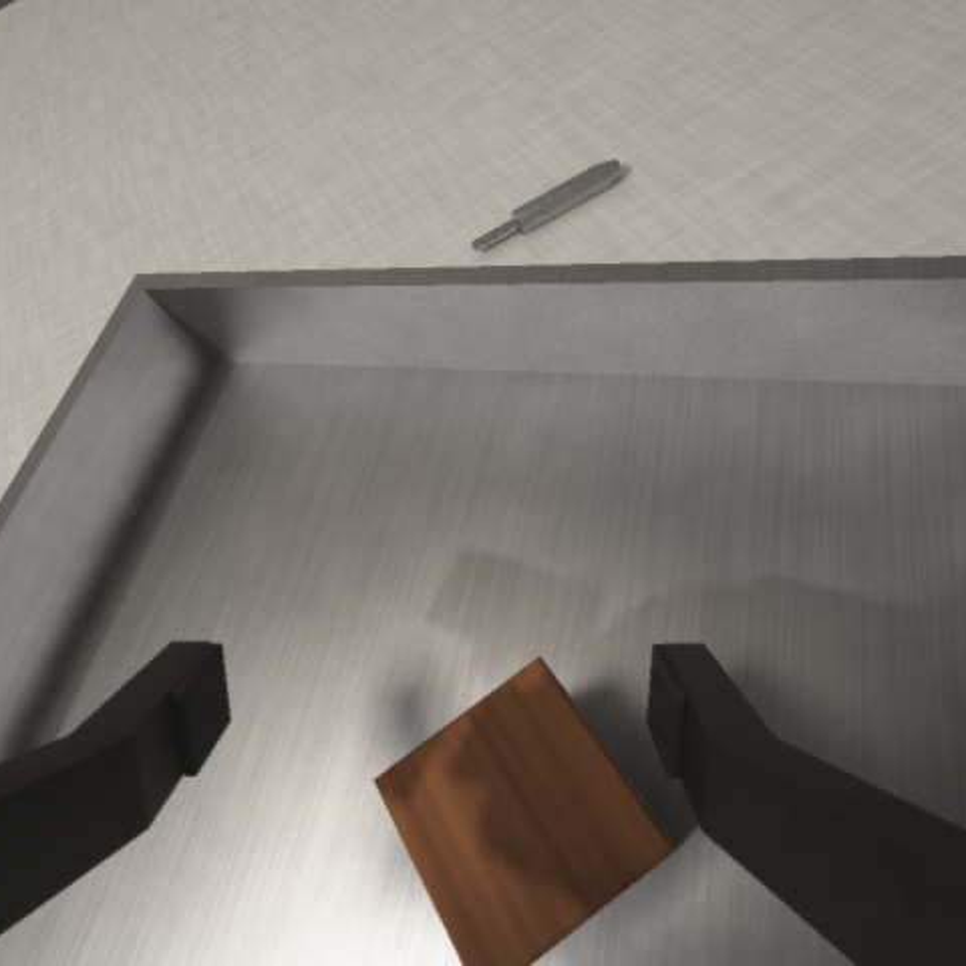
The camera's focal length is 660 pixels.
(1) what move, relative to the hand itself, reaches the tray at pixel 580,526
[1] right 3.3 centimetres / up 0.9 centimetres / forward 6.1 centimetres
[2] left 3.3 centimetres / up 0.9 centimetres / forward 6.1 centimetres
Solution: 1
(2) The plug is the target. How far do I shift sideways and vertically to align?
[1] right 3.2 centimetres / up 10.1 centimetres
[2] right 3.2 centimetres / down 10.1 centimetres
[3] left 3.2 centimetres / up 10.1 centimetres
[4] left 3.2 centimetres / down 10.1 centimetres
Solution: 1
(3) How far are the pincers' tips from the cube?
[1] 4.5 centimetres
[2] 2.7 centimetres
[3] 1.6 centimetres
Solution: 2
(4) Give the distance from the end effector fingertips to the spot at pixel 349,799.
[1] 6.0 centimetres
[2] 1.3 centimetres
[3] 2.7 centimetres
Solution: 1
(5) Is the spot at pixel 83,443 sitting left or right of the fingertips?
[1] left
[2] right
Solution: 1
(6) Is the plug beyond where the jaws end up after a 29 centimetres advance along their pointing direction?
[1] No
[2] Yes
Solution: 1
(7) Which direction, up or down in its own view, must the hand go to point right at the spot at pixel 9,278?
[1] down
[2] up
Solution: 2
